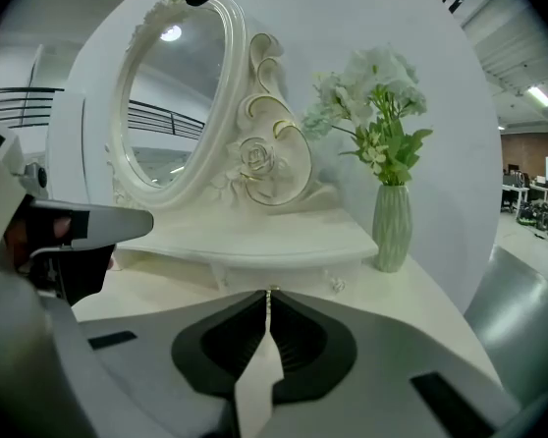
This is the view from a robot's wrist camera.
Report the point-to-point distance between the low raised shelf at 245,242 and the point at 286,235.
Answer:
4.5 centimeters
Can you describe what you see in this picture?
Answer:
A white vanity table with an ornate oval mirror and a ribbed green vase of pale flowers stands in front of a gripper, with an office-like space in the background.
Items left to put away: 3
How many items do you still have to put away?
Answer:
3 items
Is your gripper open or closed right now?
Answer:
Closed, or nearly so
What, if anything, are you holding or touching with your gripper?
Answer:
There is a thin, pale, pointed item with a beaded or chain-like end between the gripper's jaws.
